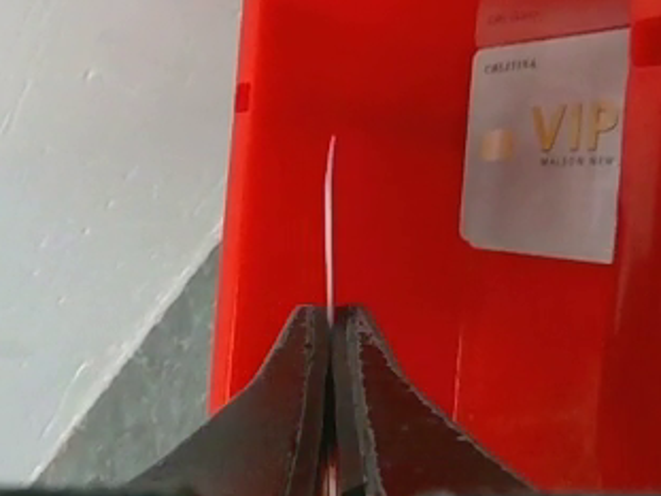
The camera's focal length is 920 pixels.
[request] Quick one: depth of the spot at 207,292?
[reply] around 38.9cm
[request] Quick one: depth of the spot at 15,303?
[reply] around 38.2cm
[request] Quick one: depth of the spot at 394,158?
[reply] around 24.9cm
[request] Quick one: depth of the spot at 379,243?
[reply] around 24.8cm
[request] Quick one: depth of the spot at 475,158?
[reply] around 26.1cm
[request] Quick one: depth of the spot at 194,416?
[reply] around 39.0cm
